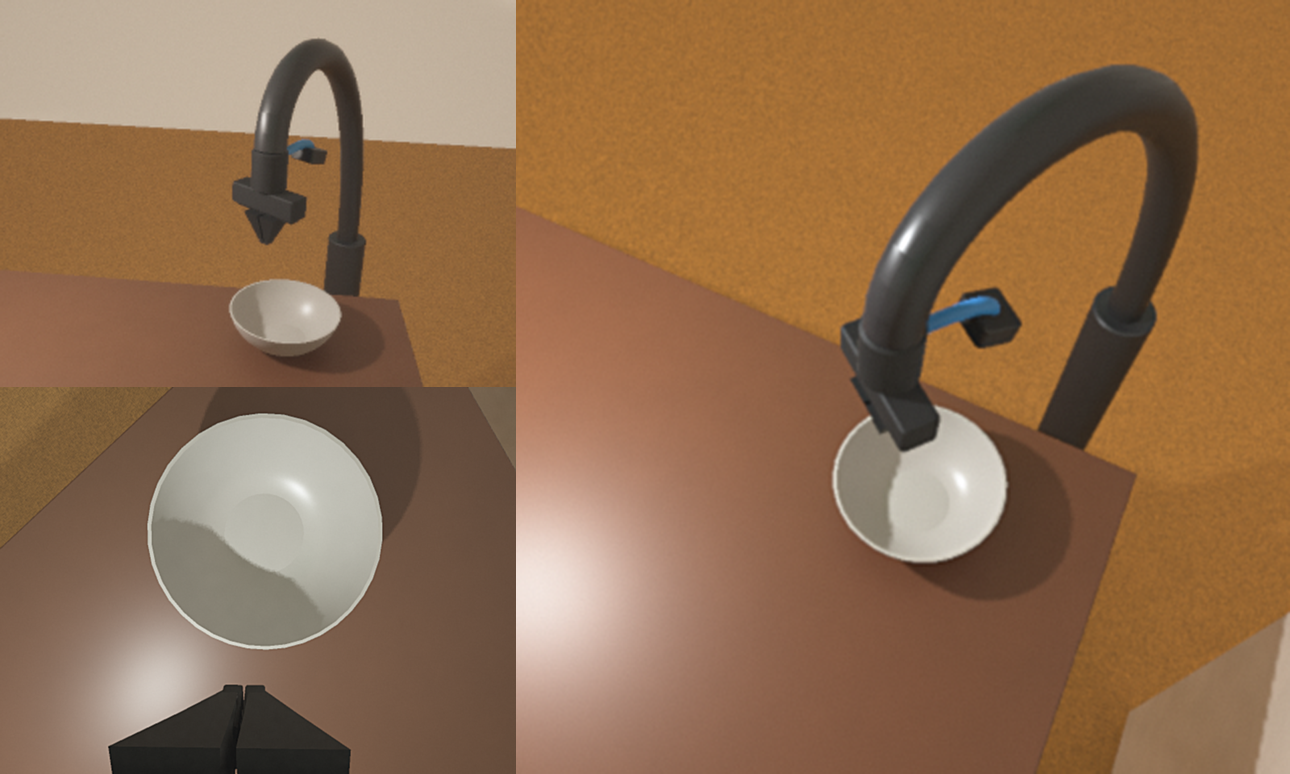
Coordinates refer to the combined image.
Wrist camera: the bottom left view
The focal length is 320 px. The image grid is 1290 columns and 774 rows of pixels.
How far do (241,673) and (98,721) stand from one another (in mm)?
186

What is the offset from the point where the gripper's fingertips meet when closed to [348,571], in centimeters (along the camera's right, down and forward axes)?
(8.9, -6.0, 15.8)

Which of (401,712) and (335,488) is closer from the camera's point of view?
(335,488)

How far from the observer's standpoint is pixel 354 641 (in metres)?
0.349

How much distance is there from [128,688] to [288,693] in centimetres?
18.7

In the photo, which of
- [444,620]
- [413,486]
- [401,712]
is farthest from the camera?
[401,712]

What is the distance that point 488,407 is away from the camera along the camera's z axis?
2.184 feet

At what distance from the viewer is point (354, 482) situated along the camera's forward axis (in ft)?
0.860

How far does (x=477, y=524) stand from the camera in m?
0.316

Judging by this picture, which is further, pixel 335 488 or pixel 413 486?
pixel 413 486

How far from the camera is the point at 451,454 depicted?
0.988 feet

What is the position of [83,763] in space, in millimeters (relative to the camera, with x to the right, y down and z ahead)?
(-218, 230, 395)

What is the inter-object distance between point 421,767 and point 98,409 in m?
1.353

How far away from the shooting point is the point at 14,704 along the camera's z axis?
37.7 cm

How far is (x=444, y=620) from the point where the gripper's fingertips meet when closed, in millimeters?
294

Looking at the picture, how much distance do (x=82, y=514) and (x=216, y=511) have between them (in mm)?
139

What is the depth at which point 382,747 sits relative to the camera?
0.381 metres

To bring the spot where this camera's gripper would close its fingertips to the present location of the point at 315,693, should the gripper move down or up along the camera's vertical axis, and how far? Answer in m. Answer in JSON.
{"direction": "down", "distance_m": 0.080}

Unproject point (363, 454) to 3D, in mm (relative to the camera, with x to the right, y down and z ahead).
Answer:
(102, -120, 303)

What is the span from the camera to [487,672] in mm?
355

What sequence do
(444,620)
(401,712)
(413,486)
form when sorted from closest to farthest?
1. (413,486)
2. (444,620)
3. (401,712)

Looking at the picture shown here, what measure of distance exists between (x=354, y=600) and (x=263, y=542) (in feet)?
0.351

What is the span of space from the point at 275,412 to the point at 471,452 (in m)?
0.190

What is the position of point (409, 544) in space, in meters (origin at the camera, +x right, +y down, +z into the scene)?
(0.155, -0.037, 0.322)

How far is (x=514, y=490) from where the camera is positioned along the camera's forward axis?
30.8cm
